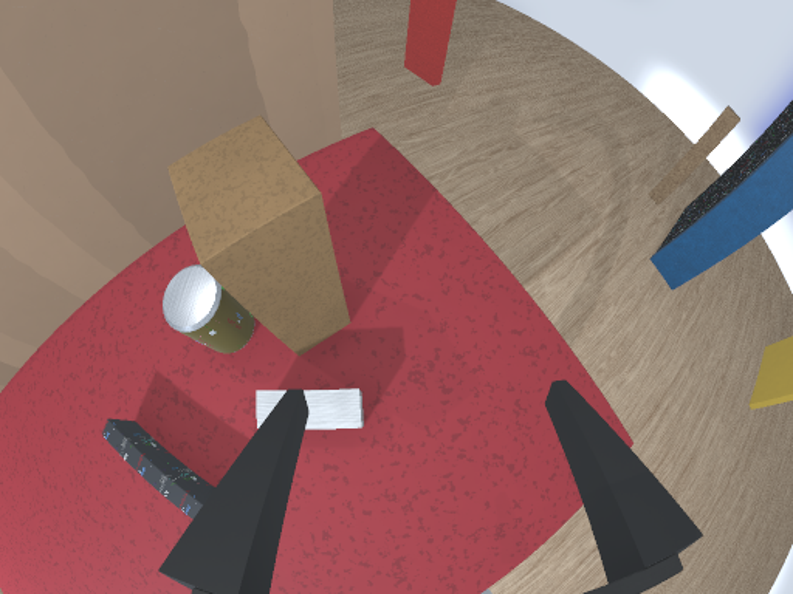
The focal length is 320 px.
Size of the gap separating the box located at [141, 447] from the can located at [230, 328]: 6.2 inches
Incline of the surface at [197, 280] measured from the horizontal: 0 deg
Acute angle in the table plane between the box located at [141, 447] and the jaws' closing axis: 26 deg
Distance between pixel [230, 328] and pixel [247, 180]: 8.1 inches
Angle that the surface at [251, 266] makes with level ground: 90 deg
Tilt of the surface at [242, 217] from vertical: 90 deg
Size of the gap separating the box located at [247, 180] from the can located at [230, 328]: 0.9 inches
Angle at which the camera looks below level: 68 deg
